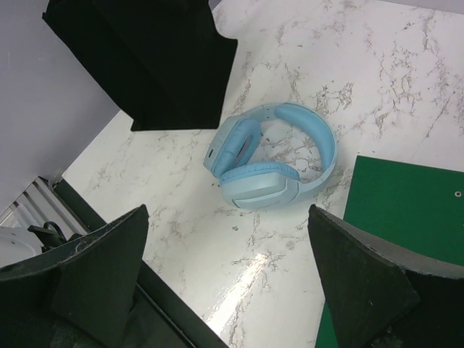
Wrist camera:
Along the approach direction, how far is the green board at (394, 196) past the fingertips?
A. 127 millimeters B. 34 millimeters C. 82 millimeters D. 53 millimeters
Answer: A. 127 millimeters
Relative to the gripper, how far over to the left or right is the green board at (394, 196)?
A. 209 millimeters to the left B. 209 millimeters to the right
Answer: B. 209 millimeters to the right
